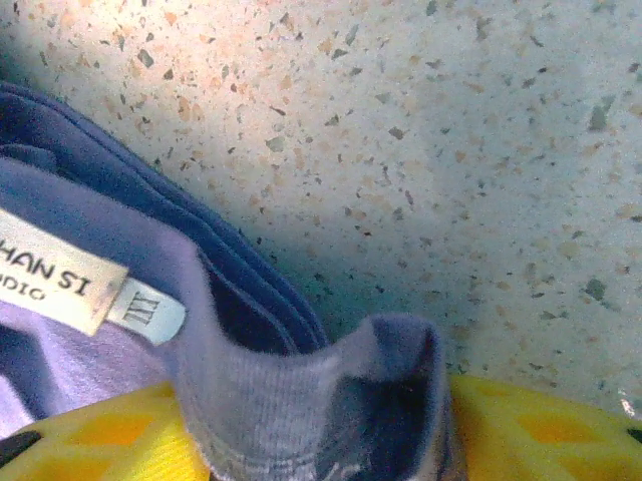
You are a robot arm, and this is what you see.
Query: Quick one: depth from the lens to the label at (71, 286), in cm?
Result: ~9.0 cm
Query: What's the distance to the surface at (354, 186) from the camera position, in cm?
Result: ~8.5 cm
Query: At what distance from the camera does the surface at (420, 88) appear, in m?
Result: ~0.075 m
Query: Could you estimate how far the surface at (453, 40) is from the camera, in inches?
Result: ~2.8 in
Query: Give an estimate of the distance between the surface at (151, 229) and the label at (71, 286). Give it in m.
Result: ~0.022 m
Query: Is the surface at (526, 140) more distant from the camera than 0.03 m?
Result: yes
